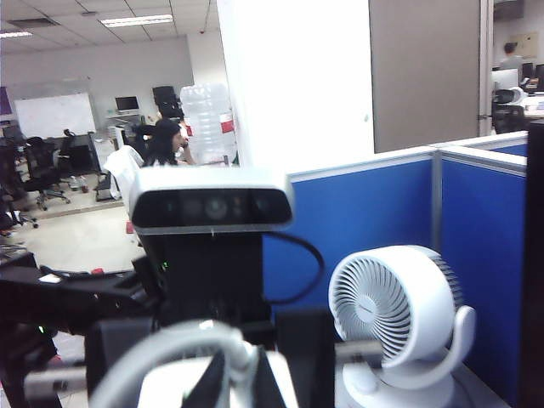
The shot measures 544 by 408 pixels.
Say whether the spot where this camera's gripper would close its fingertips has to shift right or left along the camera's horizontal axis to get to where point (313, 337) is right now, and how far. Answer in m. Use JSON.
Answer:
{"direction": "right", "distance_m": 0.026}

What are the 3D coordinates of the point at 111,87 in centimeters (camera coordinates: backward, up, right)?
(-495.6, 146.4, -210.7)

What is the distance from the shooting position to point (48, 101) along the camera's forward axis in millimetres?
4762

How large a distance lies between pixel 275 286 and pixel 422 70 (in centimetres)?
140.2

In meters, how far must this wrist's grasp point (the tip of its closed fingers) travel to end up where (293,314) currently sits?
0.087

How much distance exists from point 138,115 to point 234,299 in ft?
17.227

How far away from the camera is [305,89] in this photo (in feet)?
5.561

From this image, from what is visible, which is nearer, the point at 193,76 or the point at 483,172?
the point at 483,172

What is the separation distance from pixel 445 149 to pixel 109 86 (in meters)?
5.036

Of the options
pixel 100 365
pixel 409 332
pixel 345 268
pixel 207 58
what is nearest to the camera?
pixel 100 365

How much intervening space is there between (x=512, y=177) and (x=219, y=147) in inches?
56.72

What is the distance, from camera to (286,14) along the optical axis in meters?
1.600

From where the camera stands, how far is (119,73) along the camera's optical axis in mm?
4947

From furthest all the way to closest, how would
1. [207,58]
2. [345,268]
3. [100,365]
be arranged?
1. [207,58]
2. [345,268]
3. [100,365]

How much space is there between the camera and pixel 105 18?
14.681ft

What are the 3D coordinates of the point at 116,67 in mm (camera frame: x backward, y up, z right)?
(-4923, 1712, -2038)

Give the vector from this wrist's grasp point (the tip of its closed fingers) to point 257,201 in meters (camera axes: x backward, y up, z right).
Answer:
(-0.080, 0.038, 0.000)

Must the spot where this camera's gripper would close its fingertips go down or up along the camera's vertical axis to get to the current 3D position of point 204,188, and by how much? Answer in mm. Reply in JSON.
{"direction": "up", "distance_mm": 43}

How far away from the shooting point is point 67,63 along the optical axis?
4.749 metres

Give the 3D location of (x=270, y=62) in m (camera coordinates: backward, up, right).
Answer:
(-1.622, 0.587, -0.026)

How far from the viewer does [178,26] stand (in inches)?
192.45

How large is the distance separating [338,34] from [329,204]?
1.192 metres

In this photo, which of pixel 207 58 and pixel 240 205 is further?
pixel 207 58

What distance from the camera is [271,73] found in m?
1.633

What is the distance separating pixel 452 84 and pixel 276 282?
4.629 ft

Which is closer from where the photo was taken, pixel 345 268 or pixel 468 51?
pixel 345 268

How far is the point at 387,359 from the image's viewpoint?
2.053 ft
